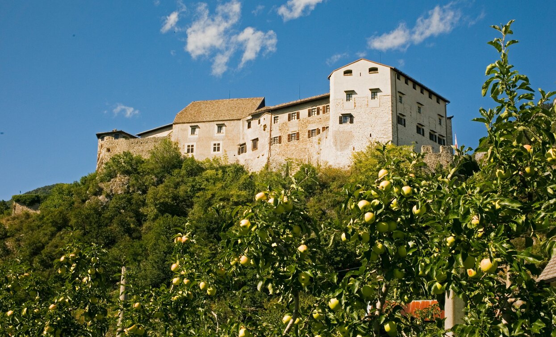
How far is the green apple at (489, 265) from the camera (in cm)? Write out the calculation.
Opposite edges: (479, 265), (497, 265)
Actual span ≈ 13.7 cm
Apparent span = 497 − 479 = 18 px
Focal length ≈ 570 px
Depth = focal length × actual span ÷ apparent span = 570 × 13.7 ÷ 18 = 433.8 cm
